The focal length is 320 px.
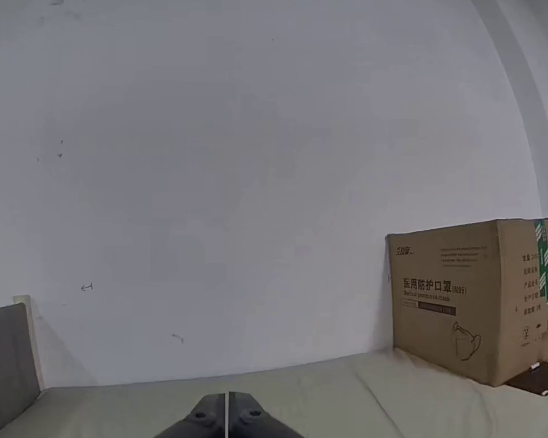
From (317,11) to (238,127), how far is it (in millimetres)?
851

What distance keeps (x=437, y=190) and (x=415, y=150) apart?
22.1 cm

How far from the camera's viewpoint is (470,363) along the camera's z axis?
860 millimetres

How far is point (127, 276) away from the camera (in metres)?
1.085

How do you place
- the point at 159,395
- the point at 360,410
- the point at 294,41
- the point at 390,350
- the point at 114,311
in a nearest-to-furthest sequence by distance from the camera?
the point at 360,410, the point at 159,395, the point at 114,311, the point at 390,350, the point at 294,41

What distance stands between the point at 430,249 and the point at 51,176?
148.6 cm

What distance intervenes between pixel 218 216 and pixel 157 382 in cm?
68.2

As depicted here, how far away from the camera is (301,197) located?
4.264 feet

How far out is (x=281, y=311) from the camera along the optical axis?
1213 millimetres

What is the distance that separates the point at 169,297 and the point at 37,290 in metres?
0.542

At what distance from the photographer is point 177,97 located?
4.046ft

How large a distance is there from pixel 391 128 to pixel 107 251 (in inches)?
53.80

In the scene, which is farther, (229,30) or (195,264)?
(229,30)

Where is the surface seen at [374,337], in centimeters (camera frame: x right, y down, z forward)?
(45.2, 50.1, 130.3)

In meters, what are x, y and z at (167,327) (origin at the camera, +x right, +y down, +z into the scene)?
(-0.394, 0.401, 1.095)

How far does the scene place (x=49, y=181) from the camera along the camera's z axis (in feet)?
3.459

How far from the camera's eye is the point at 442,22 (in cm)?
172.6

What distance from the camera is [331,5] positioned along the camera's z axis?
1.515m

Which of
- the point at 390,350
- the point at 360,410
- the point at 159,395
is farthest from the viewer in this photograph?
the point at 390,350

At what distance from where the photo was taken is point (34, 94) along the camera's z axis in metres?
1.083

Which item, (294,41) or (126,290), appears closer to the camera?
(126,290)

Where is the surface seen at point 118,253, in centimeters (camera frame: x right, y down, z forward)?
(-57.8, 12.0, 108.9)

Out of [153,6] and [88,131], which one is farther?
[153,6]
